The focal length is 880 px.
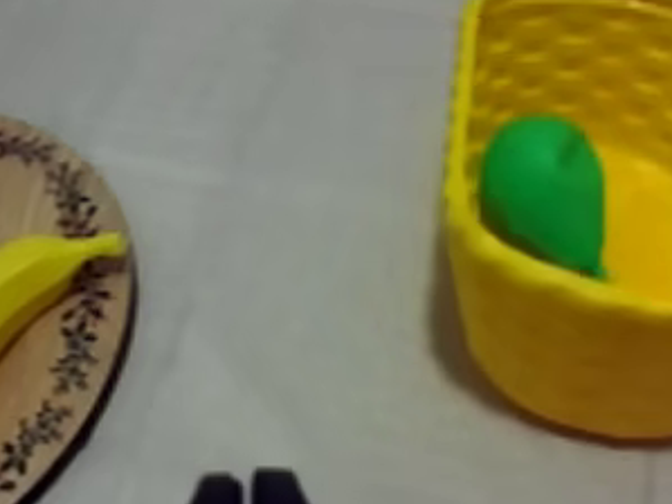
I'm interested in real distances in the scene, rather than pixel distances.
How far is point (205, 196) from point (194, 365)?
0.106 meters

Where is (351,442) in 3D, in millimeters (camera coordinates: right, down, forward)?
(7, 79, 360)

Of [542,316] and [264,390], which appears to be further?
[264,390]

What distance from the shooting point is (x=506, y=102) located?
1.466 feet

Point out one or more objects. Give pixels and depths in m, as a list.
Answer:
- pear [542,190]: 0.395 m

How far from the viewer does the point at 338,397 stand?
374 millimetres

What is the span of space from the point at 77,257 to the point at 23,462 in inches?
3.89

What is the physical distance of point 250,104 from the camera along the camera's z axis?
1.662 ft

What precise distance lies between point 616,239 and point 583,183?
56 mm

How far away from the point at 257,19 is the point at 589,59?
22.8cm

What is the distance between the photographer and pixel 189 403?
14.59 inches

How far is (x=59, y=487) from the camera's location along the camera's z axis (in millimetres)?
339

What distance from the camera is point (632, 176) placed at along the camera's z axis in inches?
18.50

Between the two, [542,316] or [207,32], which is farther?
[207,32]

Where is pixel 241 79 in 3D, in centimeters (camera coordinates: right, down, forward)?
(-5.7, -10.5, 52.2)

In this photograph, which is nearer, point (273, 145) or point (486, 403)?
point (486, 403)

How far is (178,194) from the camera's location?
1.492 feet

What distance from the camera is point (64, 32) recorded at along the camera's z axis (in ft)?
1.823
